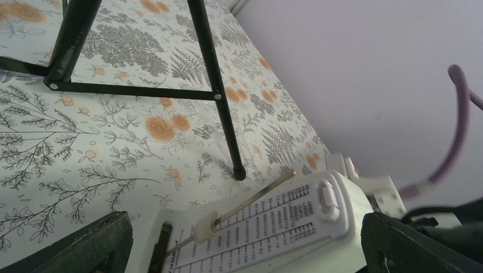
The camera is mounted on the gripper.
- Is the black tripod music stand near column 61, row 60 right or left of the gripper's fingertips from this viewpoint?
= left
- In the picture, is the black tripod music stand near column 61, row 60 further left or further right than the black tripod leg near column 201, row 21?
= left
